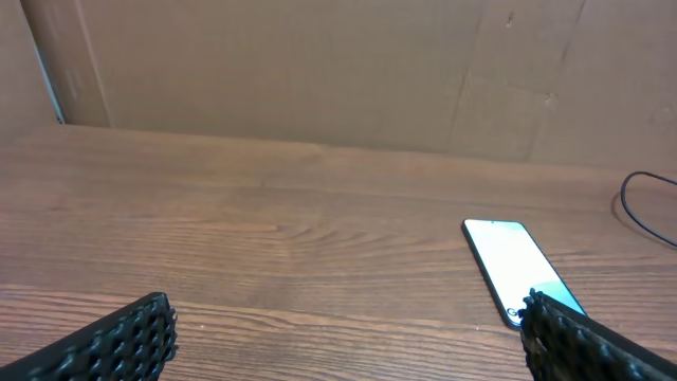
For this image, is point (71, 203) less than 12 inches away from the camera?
no
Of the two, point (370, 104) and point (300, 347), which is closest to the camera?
point (300, 347)
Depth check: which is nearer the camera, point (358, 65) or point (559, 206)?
point (559, 206)
